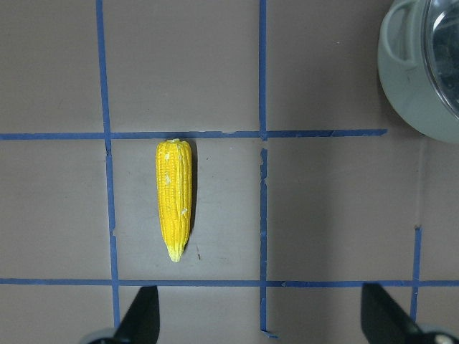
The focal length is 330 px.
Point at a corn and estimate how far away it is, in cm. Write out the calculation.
Location: (174, 197)
Edges: (173, 140), (173, 261)
Apparent size = 261 - 140 = 121 px
True size ≈ 18.2 cm
Depth = focal length × true size / apparent size = 330 × 18.2 / 121 = 49.6 cm
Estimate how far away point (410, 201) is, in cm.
50.5
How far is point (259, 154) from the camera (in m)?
0.504
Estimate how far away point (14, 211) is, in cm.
52.7
